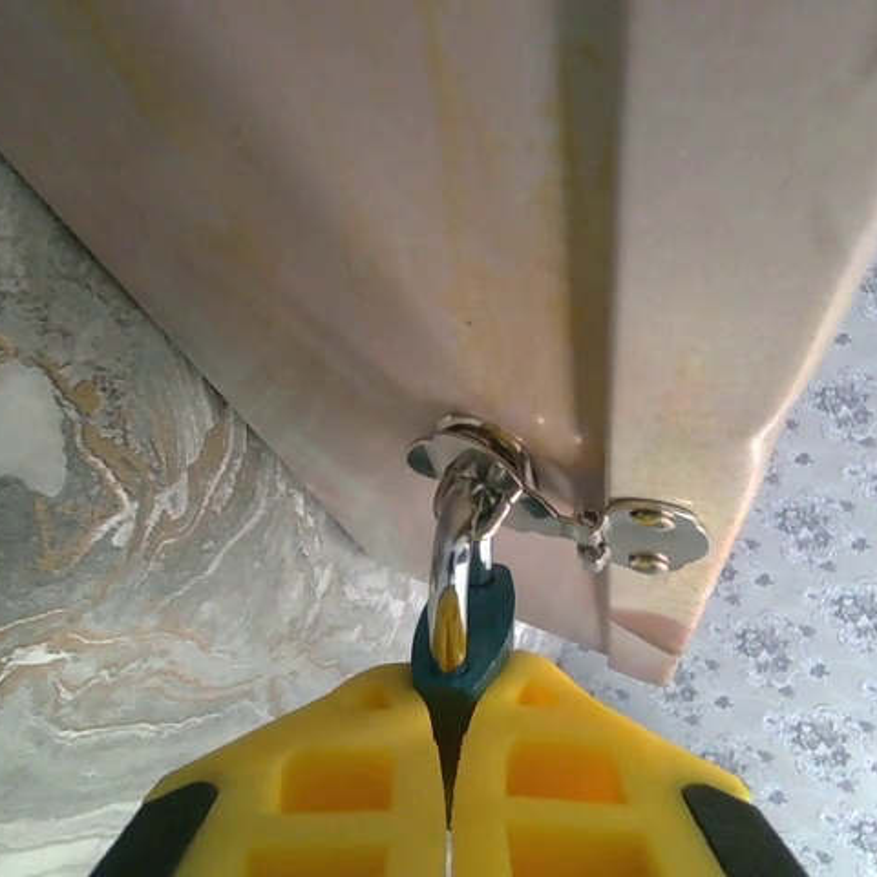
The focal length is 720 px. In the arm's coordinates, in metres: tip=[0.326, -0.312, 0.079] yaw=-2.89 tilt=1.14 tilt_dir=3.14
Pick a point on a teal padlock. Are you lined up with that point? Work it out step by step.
Teal padlock: at (464, 644)
Spot straight below the gripper: (99, 557)
Error right in the image ≈ 0.001 m
Error up in the image ≈ 0.015 m (as if seen from straight overhead; perspective puts the point's pixel below the landing spot)
Image right, in the arm's axes = (cos(yaw), sin(yaw)) = (cos(-2.89), sin(-2.89)) = (-0.969, -0.249)
Image up, in the arm's axes = (-sin(yaw), cos(yaw)) = (0.249, -0.969)
Move = error right · image right + error up · image up = 0.001 · (-0.969, -0.249) + 0.015 · (0.249, -0.969) = (0.003, -0.015) m
Target = tip + move = (0.326, -0.312) + (0.003, -0.015) = (0.329, -0.327) m
Distance to move = √(0.003² + (-0.015)²) = 0.015 m
Lined up (within 0.02 m)? 0.015 < 0.02, so yes
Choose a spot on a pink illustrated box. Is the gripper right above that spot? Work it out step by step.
Pink illustrated box: at (393, 220)
Spot straight below the gripper: (99, 557)
Error right in the image ≈ 0.008 m
Error up in the image ≈ 0.061 m
Image right, in the arm's axes = (cos(yaw), sin(yaw)) = (cos(-2.89), sin(-2.89)) = (-0.969, -0.249)
Image up, in the arm's axes = (-sin(yaw), cos(yaw)) = (0.249, -0.969)
Move = error right · image right + error up · image up = 0.008 · (-0.969, -0.249) + 0.061 · (0.249, -0.969) = (0.007, -0.061) m
Target = tip + move = (0.326, -0.312) + (0.007, -0.061) = (0.333, -0.373) m
Distance to move = √(0.007² + (-0.061)²) = 0.061 m
Lined up (within 0.02 m)? 0.061 ≥ 0.02, so no
